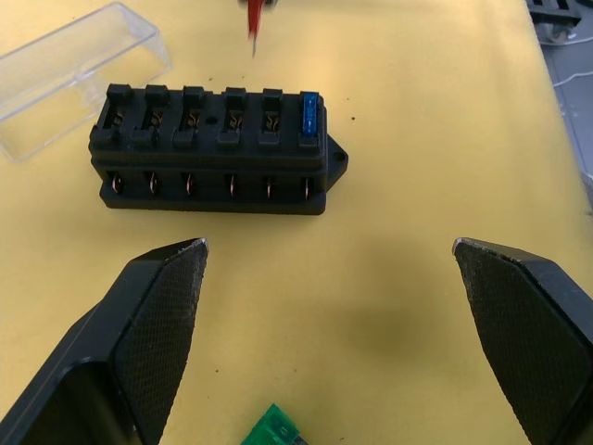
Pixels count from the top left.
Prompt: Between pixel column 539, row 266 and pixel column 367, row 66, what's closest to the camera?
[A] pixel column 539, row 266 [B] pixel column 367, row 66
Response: [A]

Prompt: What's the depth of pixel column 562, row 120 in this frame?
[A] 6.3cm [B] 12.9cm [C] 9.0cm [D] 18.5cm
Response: [D]

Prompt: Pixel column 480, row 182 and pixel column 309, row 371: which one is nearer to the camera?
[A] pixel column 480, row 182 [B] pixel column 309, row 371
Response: [B]

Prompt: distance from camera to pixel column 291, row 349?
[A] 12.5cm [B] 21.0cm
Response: [A]

